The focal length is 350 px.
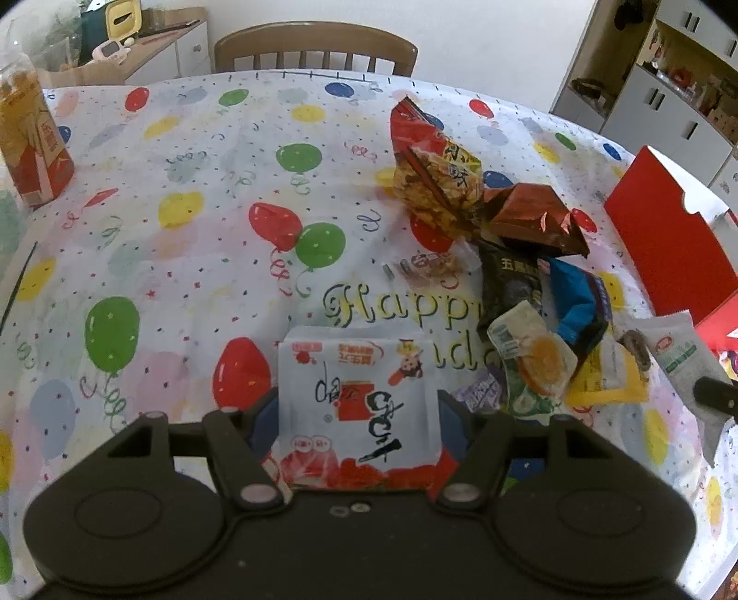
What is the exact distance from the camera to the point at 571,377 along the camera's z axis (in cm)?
20.1

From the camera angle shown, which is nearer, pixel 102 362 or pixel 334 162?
pixel 102 362

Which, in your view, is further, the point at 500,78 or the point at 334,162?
the point at 500,78

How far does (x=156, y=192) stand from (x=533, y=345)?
1.009ft

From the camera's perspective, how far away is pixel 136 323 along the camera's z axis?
18.2 cm

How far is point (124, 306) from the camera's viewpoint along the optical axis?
18.6 cm

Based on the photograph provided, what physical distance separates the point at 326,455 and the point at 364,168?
248 millimetres

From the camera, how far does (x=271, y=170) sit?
27.1cm

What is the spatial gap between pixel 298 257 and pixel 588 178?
1.361 feet

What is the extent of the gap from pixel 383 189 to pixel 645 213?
296 millimetres

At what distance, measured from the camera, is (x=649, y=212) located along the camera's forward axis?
0.265m

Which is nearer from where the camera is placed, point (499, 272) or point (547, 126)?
point (499, 272)

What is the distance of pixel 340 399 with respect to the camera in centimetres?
14.0

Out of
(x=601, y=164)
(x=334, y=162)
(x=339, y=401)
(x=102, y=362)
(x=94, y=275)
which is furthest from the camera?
(x=601, y=164)

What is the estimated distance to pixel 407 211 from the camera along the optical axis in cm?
26.4

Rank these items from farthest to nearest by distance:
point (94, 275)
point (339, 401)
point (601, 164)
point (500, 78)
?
point (500, 78) → point (601, 164) → point (94, 275) → point (339, 401)

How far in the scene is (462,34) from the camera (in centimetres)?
82.4

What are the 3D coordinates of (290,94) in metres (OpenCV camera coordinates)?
(-0.090, -0.277, 0.363)

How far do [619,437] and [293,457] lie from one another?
224 mm

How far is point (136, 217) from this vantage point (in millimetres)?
226

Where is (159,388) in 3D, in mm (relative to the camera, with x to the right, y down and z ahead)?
(-114, 42, 166)

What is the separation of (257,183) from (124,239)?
11.7cm

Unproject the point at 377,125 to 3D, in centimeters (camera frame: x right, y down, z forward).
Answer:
(1.7, -21.1, 34.3)
